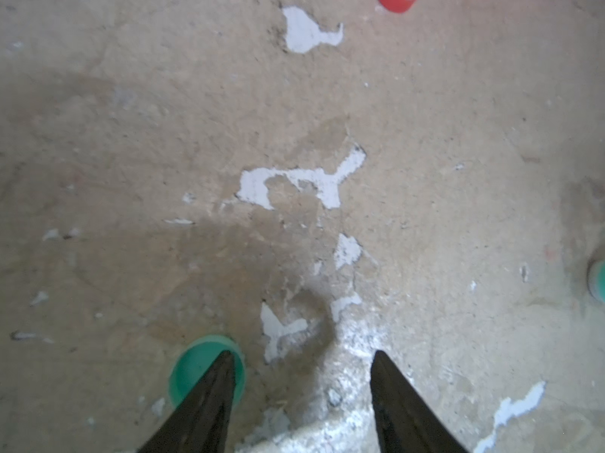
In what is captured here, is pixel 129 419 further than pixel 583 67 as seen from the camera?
No

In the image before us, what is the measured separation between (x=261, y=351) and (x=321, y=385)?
0.100 feet

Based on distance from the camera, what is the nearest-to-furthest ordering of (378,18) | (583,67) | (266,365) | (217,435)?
1. (217,435)
2. (266,365)
3. (378,18)
4. (583,67)

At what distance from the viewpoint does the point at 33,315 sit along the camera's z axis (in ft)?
0.284

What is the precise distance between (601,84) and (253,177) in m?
0.250

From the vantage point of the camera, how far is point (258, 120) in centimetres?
11.0

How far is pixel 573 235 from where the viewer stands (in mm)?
158

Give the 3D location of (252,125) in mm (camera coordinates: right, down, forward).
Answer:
(-21, -41, 109)

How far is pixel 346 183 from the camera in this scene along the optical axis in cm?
11.9

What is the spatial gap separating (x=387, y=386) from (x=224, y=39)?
0.453ft

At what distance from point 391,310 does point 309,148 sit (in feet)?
0.268

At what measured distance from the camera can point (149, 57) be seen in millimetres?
100

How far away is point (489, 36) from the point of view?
0.148 meters

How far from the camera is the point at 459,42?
0.142 m

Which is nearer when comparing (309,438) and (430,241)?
(309,438)

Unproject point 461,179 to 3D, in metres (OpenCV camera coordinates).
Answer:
(0.087, -0.024, 0.137)

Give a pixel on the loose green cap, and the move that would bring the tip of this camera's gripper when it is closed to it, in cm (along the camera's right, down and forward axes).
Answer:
(189, 364), offset (-4.3, -0.1, -0.2)

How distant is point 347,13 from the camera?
12.4cm
